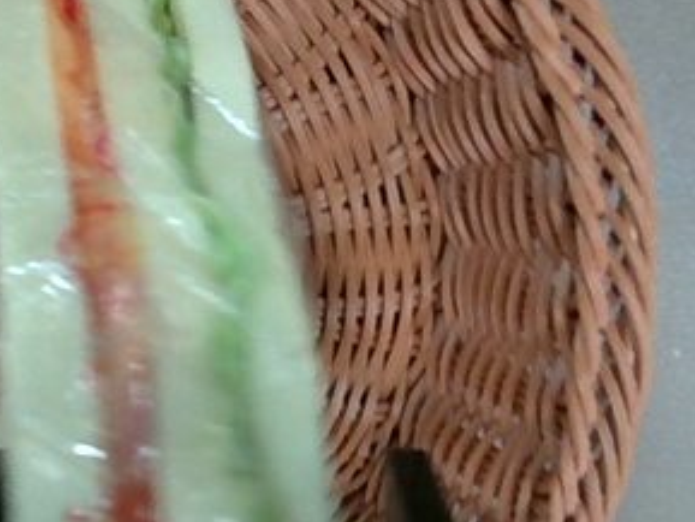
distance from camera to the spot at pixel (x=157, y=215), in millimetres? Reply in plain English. From the viewpoint of this photo, the spot at pixel (x=157, y=215) is 143 millimetres away.
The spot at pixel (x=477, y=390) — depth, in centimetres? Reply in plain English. The z-distance from the camera to the spot at pixel (x=477, y=390) is 22.2 centimetres.
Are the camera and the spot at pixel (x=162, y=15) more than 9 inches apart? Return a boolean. False
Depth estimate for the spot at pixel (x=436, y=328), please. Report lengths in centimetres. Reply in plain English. From the viewpoint of this photo, the spot at pixel (x=436, y=328) is 23.5 centimetres away.
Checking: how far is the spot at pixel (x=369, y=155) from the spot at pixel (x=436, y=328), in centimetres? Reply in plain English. The estimated distance from the spot at pixel (x=436, y=328) to the spot at pixel (x=369, y=155) is 4.7 centimetres.
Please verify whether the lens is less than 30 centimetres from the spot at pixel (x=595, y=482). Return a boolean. True
